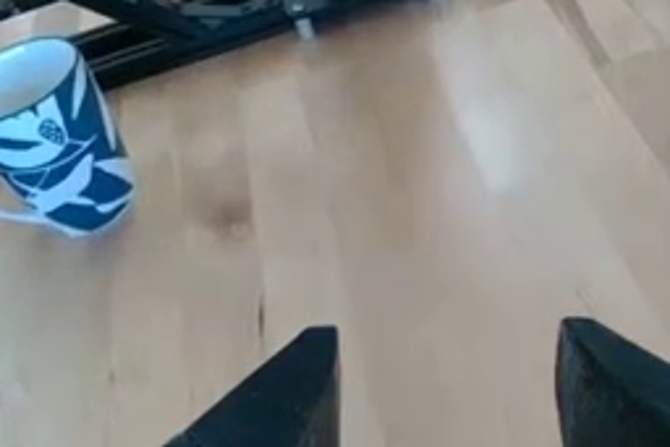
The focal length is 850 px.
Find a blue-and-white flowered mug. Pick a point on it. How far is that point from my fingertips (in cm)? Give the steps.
Where the fingertips would meet: pixel (445, 369), depth ≈ 10.9 cm
Blue-and-white flowered mug: pixel (27, 105), depth ≈ 48.3 cm
Ahead = object depth - fingertip depth = 48.3 - 10.9 = 37.4 cm
Right of the fingertips ≈ -20.2 cm
Down from the fingertips ≈ -8.6 cm
Straight-line distance = √(ahead² + right² + down²) = √(37.4² + (-20.2)² + (-8.6)²) = 43.4 cm
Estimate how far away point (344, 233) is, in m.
0.501
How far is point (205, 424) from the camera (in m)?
0.075
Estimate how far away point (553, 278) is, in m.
0.441
